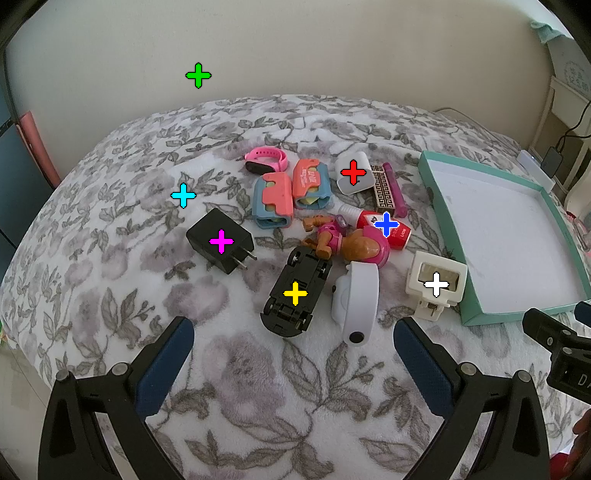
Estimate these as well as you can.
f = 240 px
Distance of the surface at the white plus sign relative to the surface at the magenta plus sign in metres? about 0.192 meters
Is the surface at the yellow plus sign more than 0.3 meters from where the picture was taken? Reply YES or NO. NO
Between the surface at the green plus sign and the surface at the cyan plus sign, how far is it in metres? about 0.468 meters
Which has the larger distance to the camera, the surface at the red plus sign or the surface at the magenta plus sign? the surface at the red plus sign
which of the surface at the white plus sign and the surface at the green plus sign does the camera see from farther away the surface at the green plus sign
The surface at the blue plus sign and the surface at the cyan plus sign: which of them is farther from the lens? the surface at the cyan plus sign
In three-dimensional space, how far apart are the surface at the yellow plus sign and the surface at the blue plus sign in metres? about 0.109 meters
